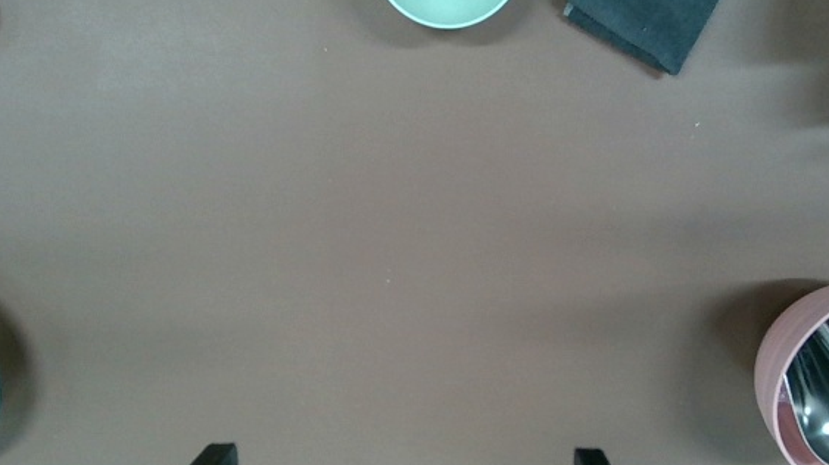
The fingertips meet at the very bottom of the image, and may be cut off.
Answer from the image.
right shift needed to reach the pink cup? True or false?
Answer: True
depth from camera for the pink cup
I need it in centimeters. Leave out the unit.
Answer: 48.6
